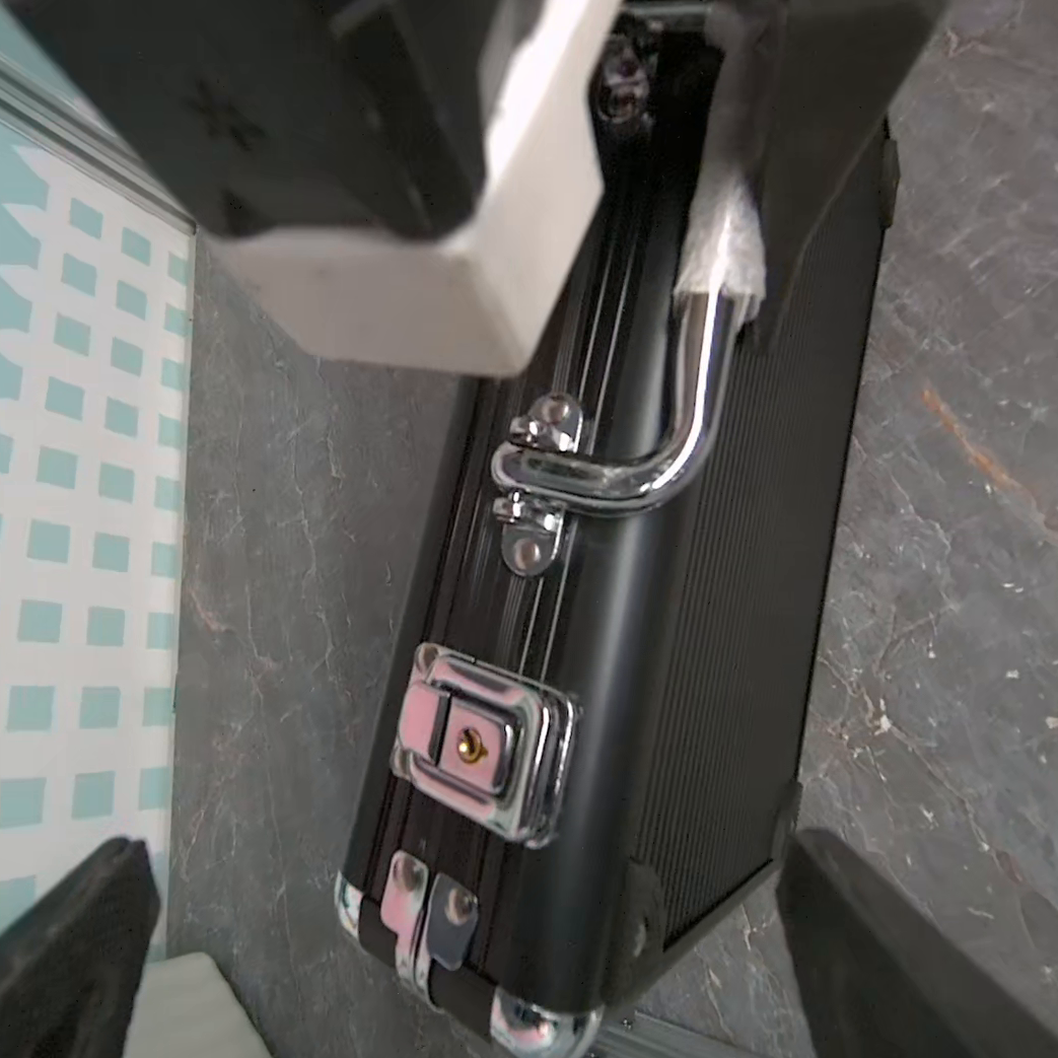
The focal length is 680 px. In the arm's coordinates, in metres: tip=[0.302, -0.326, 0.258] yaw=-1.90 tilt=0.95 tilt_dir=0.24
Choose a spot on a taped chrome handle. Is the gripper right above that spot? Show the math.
Taped chrome handle: at (593, 486)
Going straight down, the gripper lands at: (608, 830)
Gap right in the picture ≈ 0.008 m (as if seen from straight overhead; perspective puts the point's pixel left of the landing spot)
Gap up in the picture ≈ 0.059 m
Picture right, in the arm's axes = (cos(yaw), sin(yaw)) = (cos(-1.90), sin(-1.90)) = (-0.323, -0.946)
Picture up, in the arm's axes = (-sin(yaw), cos(yaw)) = (0.946, -0.323)
Move = gap right * picture right + gap up * picture up = 0.008 * (-0.323, -0.946) + 0.059 * (0.946, -0.323) = (0.053, -0.027) m
New position = tip + move = (0.302, -0.326) + (0.053, -0.027) = (0.355, -0.353) m
Distance to move = sqrt(0.053^2 + (-0.027)^2) = 0.059 m
Lined up (within 0.02 m)? 0.059 >= 0.02, so no
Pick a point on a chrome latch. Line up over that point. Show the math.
Chrome latch: at (486, 726)
Going straight down, the gripper lands at: (608, 830)
Gap right in the picture ≈ -0.017 m
Gap up in the picture ≈ 0.019 m
Picture right, in the arm's axes = (cos(yaw), sin(yaw)) = (cos(-1.90), sin(-1.90)) = (-0.323, -0.946)
Picture up, in the arm's axes = (-sin(yaw), cos(yaw)) = (0.946, -0.323)
Move = gap right * picture right + gap up * picture up = -0.017 * (-0.323, -0.946) + 0.019 * (0.946, -0.323) = (0.023, 0.010) m
New position = tip + move = (0.302, -0.326) + (0.023, 0.010) = (0.325, -0.316) m
Distance to move = sqrt(0.023^2 + 0.010^2) = 0.025 m
Already lined up (within 0.02 m)? 0.025 >= 0.02, so no
